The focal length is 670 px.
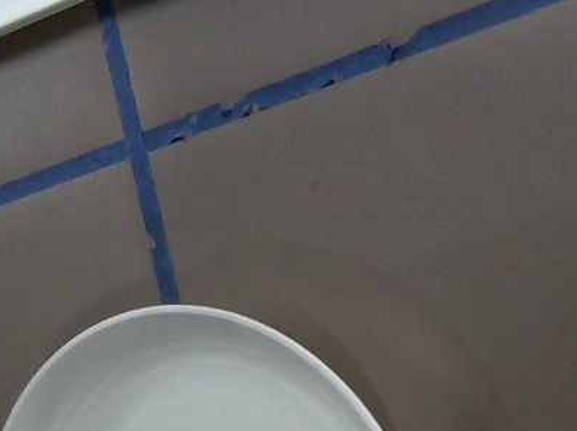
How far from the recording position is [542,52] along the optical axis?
0.792 ft

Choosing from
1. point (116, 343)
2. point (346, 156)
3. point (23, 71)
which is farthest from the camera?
point (23, 71)

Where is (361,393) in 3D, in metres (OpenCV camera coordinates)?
(0.029, 0.072, 0.271)

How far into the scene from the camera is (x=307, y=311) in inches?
11.05

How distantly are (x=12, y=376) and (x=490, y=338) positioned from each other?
0.231m

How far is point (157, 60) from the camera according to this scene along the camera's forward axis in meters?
0.310

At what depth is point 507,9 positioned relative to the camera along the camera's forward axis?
24.6 centimetres

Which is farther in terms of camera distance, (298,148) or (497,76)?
(298,148)

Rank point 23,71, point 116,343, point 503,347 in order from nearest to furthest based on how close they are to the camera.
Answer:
point 503,347 → point 116,343 → point 23,71

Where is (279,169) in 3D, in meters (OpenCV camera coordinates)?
(-0.004, -0.020, 0.285)

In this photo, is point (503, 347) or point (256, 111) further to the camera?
point (256, 111)

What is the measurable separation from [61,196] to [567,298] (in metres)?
0.232

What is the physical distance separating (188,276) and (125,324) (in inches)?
1.32

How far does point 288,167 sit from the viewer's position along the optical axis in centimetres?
28.4

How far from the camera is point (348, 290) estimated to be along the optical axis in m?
0.274

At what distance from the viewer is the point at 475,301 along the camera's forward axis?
25.3 centimetres

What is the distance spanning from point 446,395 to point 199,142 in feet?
0.489

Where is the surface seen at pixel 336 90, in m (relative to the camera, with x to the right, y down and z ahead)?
(0.020, -0.052, 0.275)

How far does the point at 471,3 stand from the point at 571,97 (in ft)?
0.176

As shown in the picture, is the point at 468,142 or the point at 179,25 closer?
the point at 468,142

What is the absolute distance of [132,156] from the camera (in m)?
0.316

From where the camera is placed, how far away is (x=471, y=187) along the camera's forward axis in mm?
253
